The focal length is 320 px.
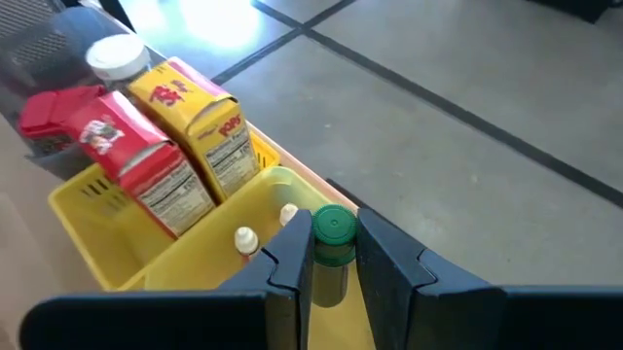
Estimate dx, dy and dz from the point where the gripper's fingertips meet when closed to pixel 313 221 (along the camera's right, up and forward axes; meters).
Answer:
(-0.009, 0.003, -0.007)

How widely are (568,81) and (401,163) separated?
3.433 feet

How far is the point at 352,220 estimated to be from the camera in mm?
104

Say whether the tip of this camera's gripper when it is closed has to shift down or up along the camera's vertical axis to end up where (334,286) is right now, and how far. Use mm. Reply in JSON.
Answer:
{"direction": "down", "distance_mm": 25}

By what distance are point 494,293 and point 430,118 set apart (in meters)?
1.565

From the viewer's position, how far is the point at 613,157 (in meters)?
1.322

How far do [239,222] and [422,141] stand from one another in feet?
4.275

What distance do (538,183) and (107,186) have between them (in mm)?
1486

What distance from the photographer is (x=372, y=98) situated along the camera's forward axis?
5.148 feet

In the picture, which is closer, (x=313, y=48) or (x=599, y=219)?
(x=599, y=219)

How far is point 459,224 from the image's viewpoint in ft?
3.864

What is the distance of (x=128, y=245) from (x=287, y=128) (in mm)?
1229

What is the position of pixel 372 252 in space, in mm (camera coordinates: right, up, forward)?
(17, -21, 85)

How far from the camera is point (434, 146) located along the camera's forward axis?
1.387 meters

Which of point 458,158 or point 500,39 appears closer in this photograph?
point 458,158

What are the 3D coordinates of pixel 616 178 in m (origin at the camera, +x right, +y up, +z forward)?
(1.246, -0.023, 1.264)

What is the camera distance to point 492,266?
1.084 metres

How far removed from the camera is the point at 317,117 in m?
1.508

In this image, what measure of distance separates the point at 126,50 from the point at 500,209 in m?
1.324

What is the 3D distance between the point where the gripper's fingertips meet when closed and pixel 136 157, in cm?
12.8

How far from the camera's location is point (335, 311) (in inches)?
9.63

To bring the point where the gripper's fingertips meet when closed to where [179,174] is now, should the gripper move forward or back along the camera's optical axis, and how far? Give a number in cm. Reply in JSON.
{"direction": "forward", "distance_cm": 8.7}

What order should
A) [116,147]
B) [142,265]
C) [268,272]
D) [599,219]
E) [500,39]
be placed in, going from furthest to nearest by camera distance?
1. [500,39]
2. [599,219]
3. [142,265]
4. [116,147]
5. [268,272]

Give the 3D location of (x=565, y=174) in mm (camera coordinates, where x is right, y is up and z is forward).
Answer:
(1054, -7, 1283)

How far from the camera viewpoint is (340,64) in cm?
172.3

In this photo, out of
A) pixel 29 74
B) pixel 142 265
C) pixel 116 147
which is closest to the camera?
pixel 116 147

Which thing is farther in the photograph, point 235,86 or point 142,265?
point 235,86
